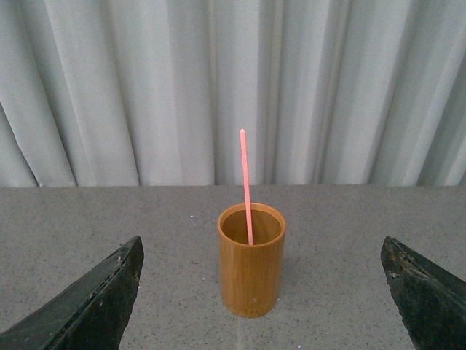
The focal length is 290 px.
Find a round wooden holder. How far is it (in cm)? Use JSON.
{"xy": [252, 273], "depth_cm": 34.1}
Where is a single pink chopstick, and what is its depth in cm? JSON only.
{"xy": [245, 186], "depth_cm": 37.7}
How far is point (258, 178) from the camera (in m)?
0.677
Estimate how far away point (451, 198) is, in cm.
63.2
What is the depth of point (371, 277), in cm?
44.4
